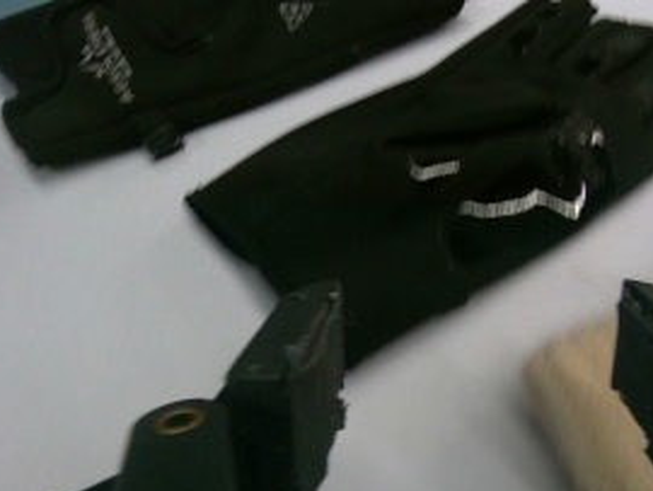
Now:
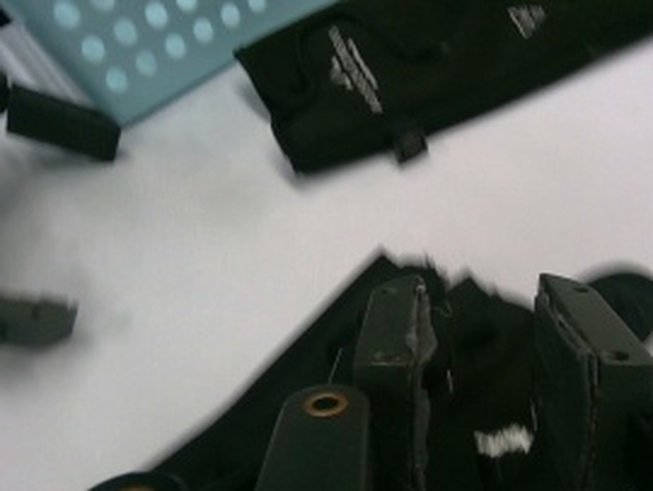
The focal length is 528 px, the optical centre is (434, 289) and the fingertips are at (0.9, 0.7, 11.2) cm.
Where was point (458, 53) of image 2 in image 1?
[220, 45]
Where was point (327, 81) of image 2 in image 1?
[75, 68]
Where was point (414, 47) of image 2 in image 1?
[173, 37]
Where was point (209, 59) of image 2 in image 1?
out of view
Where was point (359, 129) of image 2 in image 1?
[106, 121]
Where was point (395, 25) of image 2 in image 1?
[156, 13]
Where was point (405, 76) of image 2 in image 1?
[160, 66]
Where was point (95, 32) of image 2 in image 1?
out of view
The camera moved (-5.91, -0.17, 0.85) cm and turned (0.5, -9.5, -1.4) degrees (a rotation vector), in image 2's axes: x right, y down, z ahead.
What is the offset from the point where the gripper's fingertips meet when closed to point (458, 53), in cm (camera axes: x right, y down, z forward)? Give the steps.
In image 1: (220, 45)
Lens distortion: small
Without the rotation = (220, 45) rotated by (-0.5, 9.5, 1.4) degrees = (322, 59)
Parallax in x = 322 - 458 = -136 px
Pixels from centre = 322 - 434 = -112 px
Depth = (focal length * move right - pixels from centre * move ahead) / parallax = (528 * (-5.91) - (-112) * 0.85) / (-136) = (-3120.48 - (-95.2)) / (-136) = -3025.28 / (-136) = 22.2 cm
Right of the camera = (x - centre x) * depth / focal length = (458 - 434) * 22.2 / 528 = 1.0 cm
Down from the camera = (y - centre y) * depth / focal length = (53 - 289) * 22.2 / 528 = -9.9 cm
Offset = (right, down, depth) - fingertips = (1.0, -9.9, 22.2) - (0.9, 0.7, 11.2) = (0.1, -10.6, 11.0) cm
Is that point where the fingertips would close? no
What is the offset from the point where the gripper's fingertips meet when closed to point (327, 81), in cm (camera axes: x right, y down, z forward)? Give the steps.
In image 1: (75, 68)
Lens distortion: small
Without the rotation = (75, 68) rotated by (-0.5, 9.5, 1.4) degrees = (197, 86)
Parallax in x = 197 - 327 = -130 px
Pixels from centre = 197 - 434 = -237 px
Depth = (focal length * move right - pixels from centre * move ahead) / parallax = (528 * (-5.91) - (-237) * 0.85) / (-130) = (-3120.48 - (-201.45)) / (-130) = -2919.03 / (-130) = 22.5 cm
Right of the camera = (x - centre x) * depth / focal length = (327 - 434) * 22.5 / 528 = -4.6 cm
Down from the camera = (y - centre y) * depth / focal length = (81 - 289) * 22.5 / 528 = -8.9 cm
Offset = (right, down, depth) - fingertips = (-4.6, -8.9, 22.5) - (0.9, 0.7, 11.2) = (-5.5, -9.6, 11.3) cm
Is that point where the fingertips would close? no
